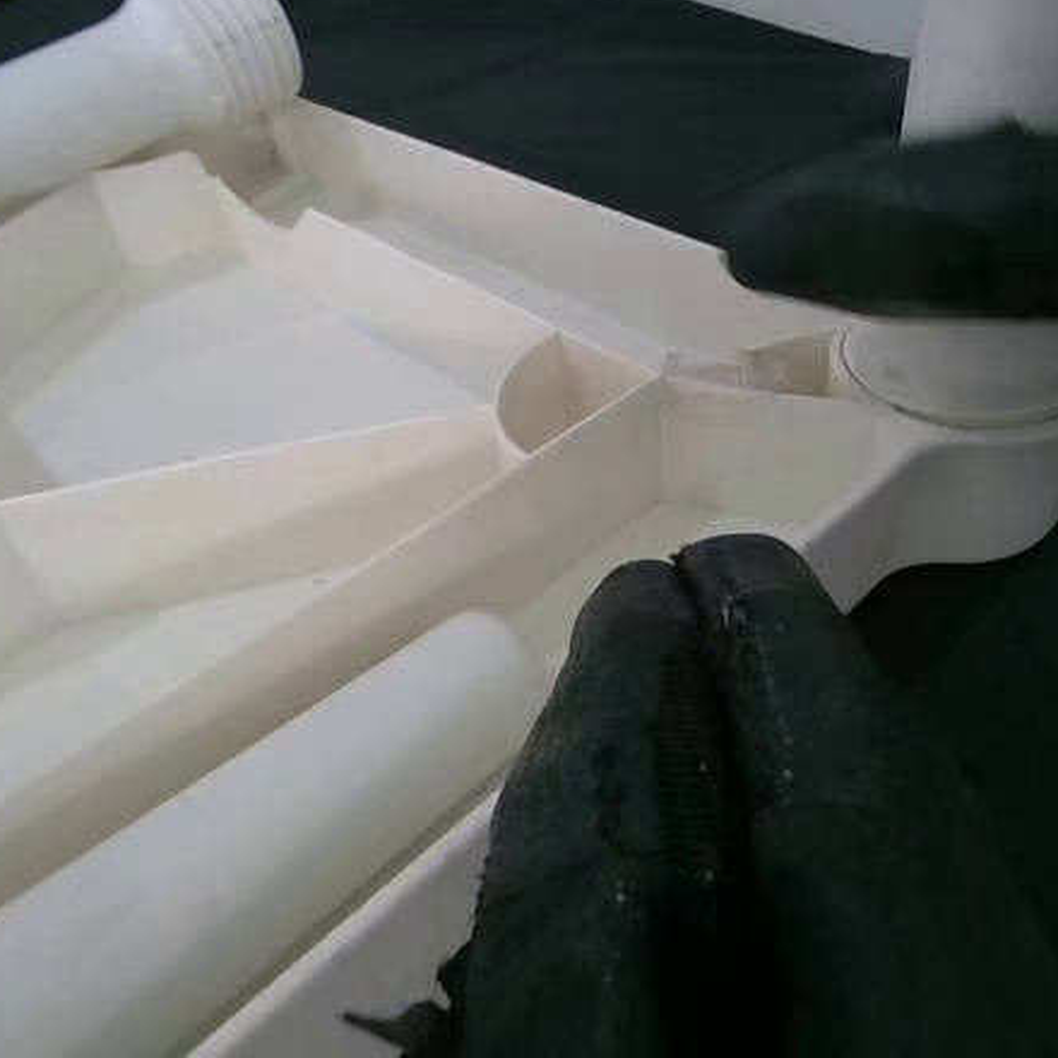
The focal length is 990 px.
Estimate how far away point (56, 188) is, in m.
0.305
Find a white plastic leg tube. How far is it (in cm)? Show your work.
Position in the image: (200, 49)
Edge pixels: (31, 54), (81, 174)
Apparent span = sqrt((81 - 31)^2 + (174 - 54)^2) = 130 px
Actual span ≈ 3.9 cm
Depth = focal length * actual span / apparent span = 990 * 3.9 / 130 = 29.7 cm
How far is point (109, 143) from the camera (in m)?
0.309
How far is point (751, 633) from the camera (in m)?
0.072
